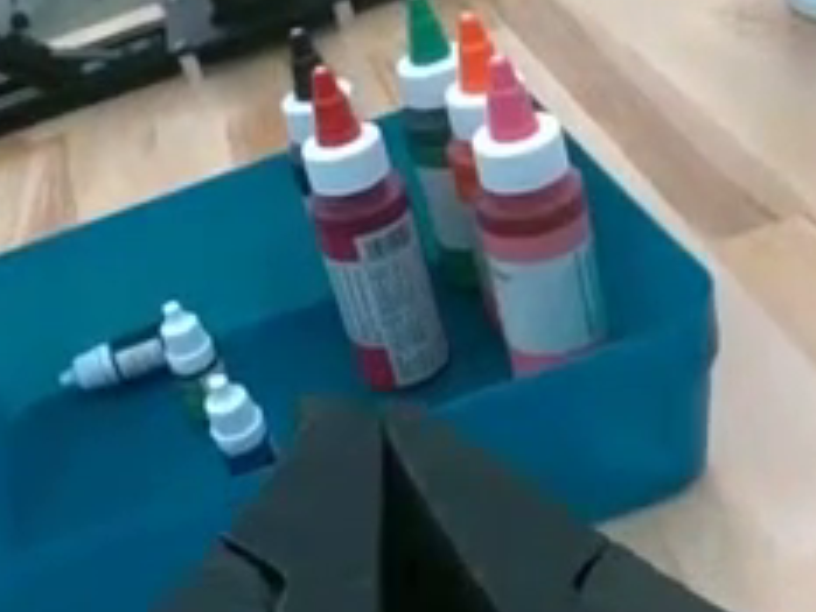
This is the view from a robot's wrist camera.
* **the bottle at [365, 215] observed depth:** 0.377 m
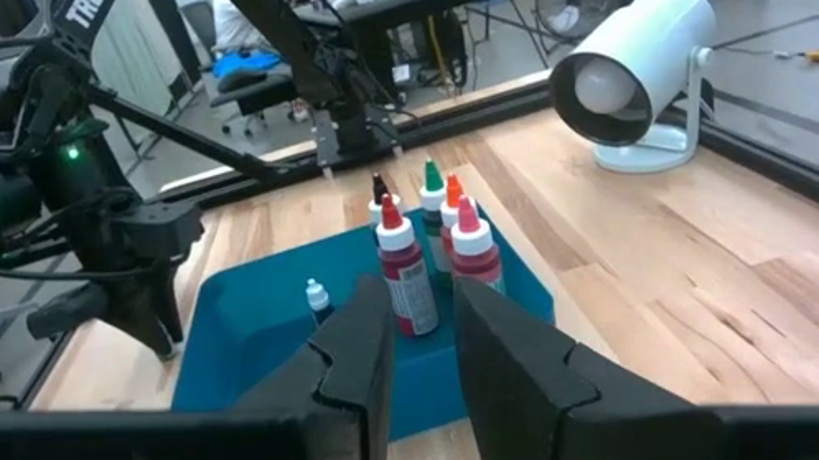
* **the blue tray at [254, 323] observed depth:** 0.499 m
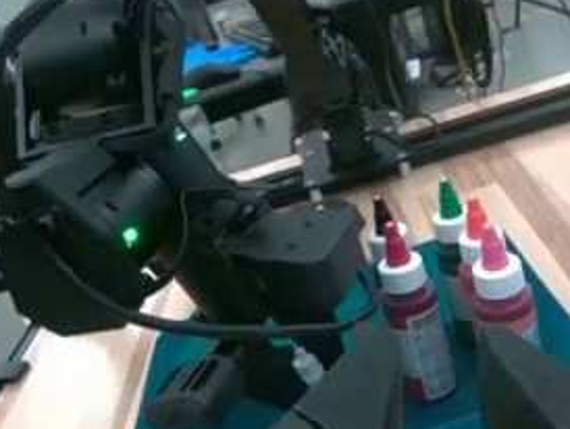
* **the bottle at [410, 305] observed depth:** 0.401 m
